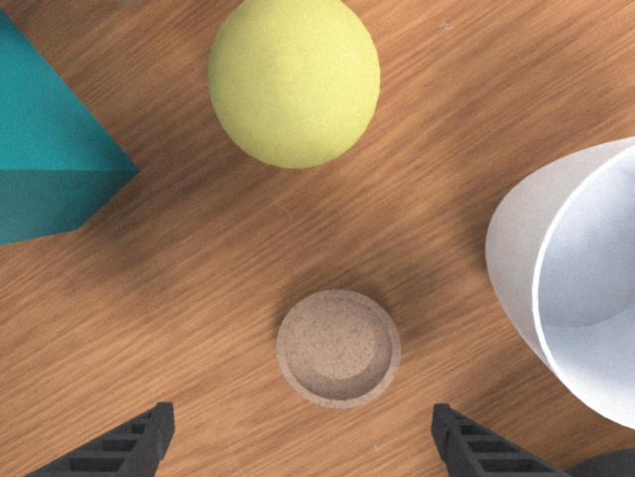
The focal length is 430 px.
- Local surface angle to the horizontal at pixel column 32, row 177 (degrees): 90
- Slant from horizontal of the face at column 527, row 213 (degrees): 88
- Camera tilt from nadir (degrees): 10
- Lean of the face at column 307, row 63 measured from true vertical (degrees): 79
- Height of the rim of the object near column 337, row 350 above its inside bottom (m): 0.006
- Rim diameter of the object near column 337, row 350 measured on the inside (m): 0.045
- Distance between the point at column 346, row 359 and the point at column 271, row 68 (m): 0.122
